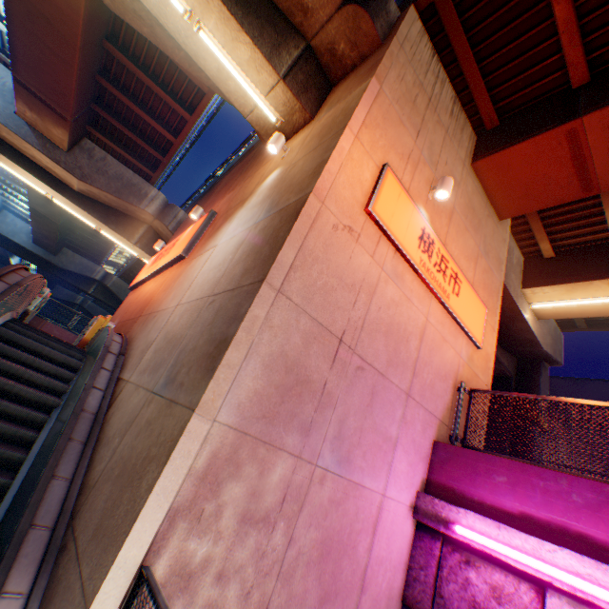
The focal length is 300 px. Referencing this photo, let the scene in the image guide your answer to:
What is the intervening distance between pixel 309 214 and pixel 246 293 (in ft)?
4.43

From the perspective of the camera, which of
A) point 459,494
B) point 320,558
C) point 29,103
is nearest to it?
point 320,558

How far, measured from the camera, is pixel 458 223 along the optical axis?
7020 mm

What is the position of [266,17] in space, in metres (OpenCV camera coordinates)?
(-0.77, -5.90, 6.26)

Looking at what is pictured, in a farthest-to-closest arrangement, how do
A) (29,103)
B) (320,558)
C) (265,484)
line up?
(29,103) > (320,558) > (265,484)

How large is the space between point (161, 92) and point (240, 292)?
457 inches

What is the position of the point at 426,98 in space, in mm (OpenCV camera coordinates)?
(2651, -4466, 6602)

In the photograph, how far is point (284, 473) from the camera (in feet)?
11.0

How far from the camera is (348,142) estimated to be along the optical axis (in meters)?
4.68

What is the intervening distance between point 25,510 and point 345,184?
17.4 ft

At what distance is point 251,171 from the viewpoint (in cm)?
898

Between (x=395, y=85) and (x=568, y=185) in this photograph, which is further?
(x=568, y=185)

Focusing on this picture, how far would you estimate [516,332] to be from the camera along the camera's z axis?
11.7m

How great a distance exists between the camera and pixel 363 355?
4.41m

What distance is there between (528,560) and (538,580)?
332 millimetres

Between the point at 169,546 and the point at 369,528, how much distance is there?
2.75 m

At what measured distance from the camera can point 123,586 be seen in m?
2.33

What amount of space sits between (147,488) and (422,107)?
7.87m

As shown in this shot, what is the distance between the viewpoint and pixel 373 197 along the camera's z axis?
189 inches

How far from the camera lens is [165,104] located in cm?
1205

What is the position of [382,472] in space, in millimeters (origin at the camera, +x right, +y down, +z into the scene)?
(1125, 2437, 4418)

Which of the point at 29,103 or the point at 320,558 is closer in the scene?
the point at 320,558

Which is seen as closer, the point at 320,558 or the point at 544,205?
the point at 320,558
